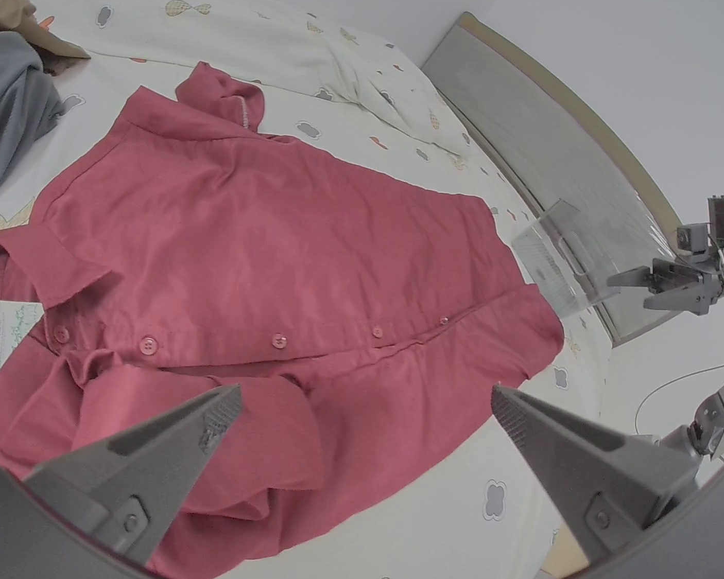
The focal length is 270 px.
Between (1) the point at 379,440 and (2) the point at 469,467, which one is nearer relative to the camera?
(1) the point at 379,440

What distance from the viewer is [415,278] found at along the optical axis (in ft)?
1.029

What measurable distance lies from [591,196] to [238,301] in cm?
104.8

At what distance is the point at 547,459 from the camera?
6.0 centimetres

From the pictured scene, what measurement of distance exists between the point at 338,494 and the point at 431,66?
5.080 ft

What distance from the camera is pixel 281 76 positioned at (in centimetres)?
37.5

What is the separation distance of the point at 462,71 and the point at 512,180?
0.577m

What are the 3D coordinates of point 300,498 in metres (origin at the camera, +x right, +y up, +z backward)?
(-0.040, -0.139, -0.150)

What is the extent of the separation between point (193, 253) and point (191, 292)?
0.034m

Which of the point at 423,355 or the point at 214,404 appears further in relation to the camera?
the point at 423,355

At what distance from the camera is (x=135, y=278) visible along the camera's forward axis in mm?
155

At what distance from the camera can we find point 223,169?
9.05 inches

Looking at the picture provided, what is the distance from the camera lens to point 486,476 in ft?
0.772

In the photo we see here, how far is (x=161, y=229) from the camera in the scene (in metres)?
0.180

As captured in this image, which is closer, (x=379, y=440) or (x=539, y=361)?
(x=379, y=440)

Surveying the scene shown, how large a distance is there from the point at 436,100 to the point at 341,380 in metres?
0.794

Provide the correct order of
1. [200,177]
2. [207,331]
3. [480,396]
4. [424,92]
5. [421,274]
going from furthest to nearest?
[424,92] > [421,274] > [480,396] > [200,177] > [207,331]

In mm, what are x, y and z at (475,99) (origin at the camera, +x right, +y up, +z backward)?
(494, 808, -921)

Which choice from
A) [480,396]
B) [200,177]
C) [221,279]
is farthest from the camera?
[480,396]

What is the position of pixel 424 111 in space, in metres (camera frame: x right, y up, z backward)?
(0.146, 0.408, -0.525)

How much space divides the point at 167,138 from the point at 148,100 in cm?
4.5

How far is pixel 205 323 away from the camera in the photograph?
17.3 cm

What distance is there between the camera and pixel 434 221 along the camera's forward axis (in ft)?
1.301
